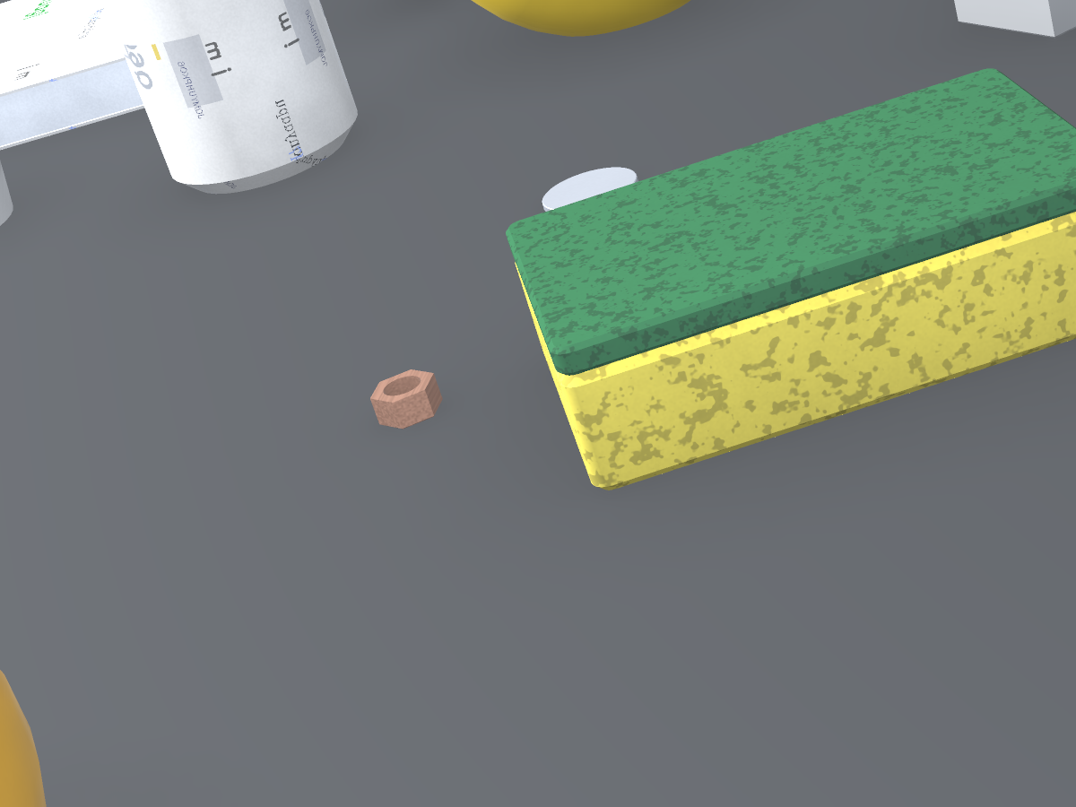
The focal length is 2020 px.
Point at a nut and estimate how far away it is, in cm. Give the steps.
Position in the image: (406, 399)
Edges: (374, 411), (438, 387)
Span in the image = √((438 - 374)² + (411 - 387)²) = 68 px
Actual span ≈ 1.5 cm
Depth = focal length · actual span / span in the image = 2020 · 1.5 / 68 = 44.6 cm
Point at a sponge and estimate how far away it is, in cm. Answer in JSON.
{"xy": [805, 275], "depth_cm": 36.7}
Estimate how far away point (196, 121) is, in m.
0.595
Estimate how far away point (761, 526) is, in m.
0.355
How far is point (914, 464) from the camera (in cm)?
35.9
